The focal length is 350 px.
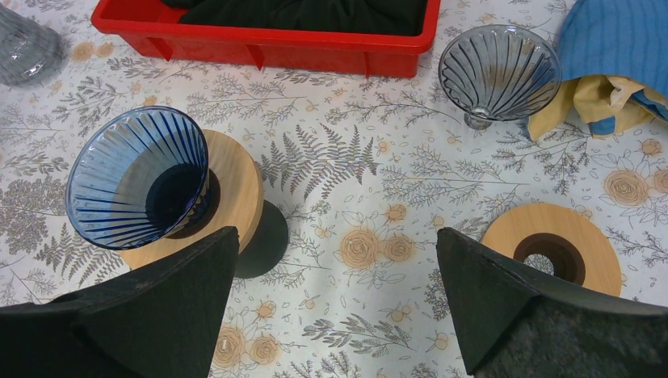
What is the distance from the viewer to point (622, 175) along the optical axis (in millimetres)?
354

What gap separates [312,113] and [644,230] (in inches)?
14.71

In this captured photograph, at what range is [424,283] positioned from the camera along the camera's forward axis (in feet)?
1.148

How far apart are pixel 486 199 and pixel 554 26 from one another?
0.249 meters

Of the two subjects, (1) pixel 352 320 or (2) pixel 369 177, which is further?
(2) pixel 369 177

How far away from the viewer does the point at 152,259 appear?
25.0 cm

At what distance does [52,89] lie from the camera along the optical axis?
533 mm

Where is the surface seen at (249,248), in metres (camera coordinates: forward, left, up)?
(0.320, 0.077, -0.054)

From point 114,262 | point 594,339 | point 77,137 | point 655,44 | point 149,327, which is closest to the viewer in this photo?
point 594,339

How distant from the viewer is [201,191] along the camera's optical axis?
214mm

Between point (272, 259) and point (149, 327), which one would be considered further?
point (272, 259)

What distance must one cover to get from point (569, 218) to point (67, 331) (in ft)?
1.234

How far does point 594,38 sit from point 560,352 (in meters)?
0.379

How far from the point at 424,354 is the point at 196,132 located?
28.0 centimetres

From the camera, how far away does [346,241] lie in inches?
14.88

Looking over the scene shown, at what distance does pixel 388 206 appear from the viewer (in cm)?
38.4

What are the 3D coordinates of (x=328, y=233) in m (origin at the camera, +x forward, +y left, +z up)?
(0.385, 0.006, -0.048)

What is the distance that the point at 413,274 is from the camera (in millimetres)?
355

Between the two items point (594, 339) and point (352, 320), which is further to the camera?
point (352, 320)

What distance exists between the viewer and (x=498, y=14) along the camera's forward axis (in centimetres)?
44.8

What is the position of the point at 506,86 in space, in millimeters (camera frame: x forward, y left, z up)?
(371, -184, 110)

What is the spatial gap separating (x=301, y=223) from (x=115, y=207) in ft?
0.634

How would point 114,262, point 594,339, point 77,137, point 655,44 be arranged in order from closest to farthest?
point 594,339 → point 655,44 → point 114,262 → point 77,137
